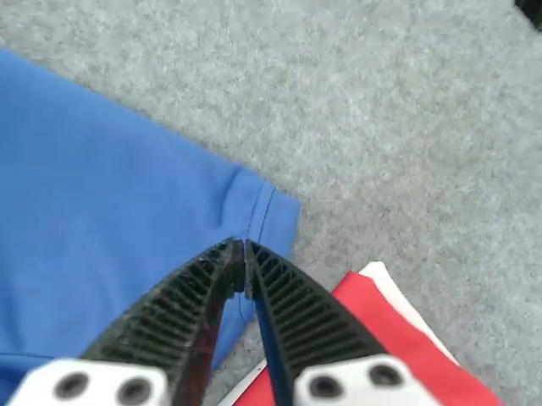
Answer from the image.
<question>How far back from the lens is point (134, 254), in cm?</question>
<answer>approx. 20.6 cm</answer>
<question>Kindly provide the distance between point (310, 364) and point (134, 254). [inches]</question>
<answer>approx. 5.8 in</answer>
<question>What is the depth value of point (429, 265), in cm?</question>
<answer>approx. 25.3 cm</answer>
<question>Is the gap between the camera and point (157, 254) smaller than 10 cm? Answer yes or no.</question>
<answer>no</answer>
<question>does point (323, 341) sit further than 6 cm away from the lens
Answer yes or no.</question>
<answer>yes</answer>
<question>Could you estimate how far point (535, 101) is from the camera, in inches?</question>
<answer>approx. 10.4 in</answer>
